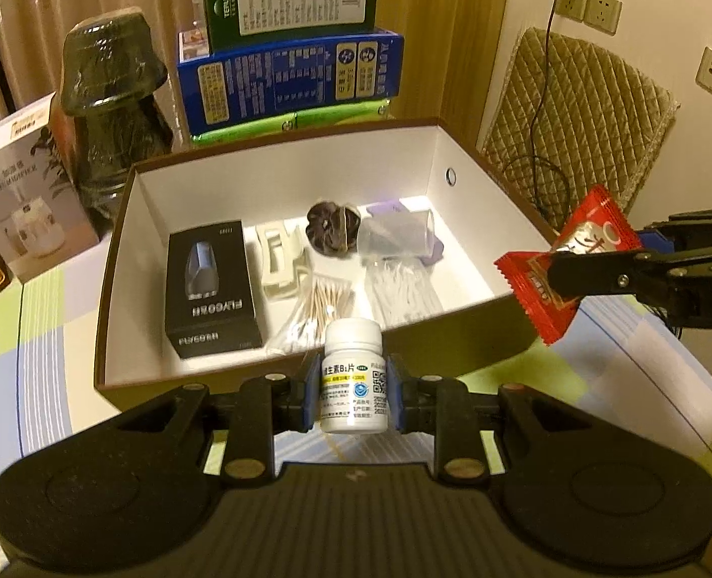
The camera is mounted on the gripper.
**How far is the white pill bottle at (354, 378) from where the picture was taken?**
I'd say 5.6 inches.

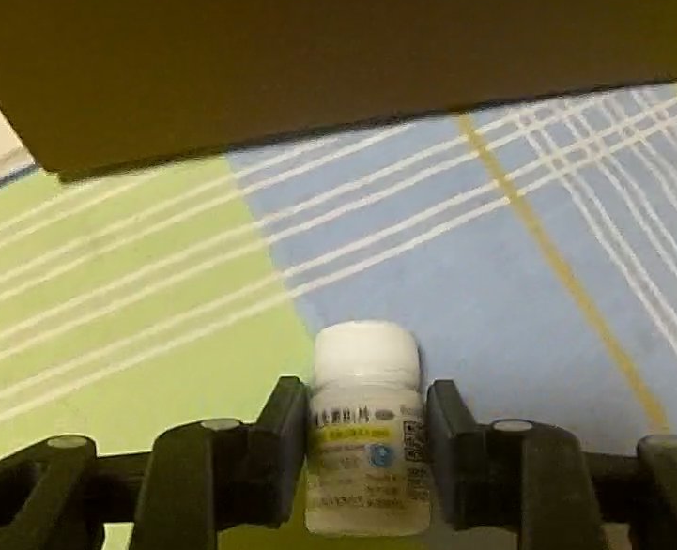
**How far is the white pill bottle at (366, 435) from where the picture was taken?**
I'd say 5.5 inches.

